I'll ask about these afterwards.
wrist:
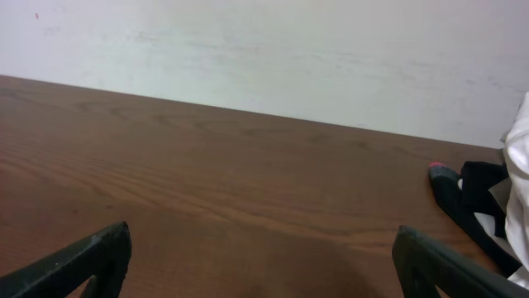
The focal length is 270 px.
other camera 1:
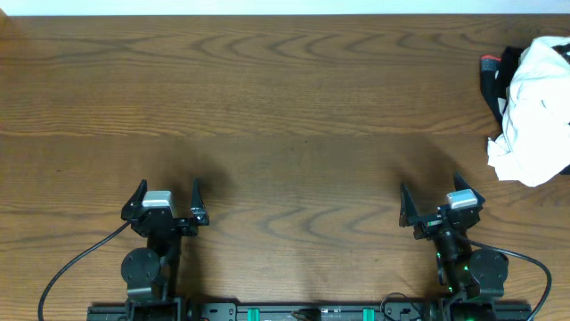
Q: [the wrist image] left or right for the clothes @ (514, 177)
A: Right
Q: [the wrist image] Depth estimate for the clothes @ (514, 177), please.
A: 26.6 centimeters
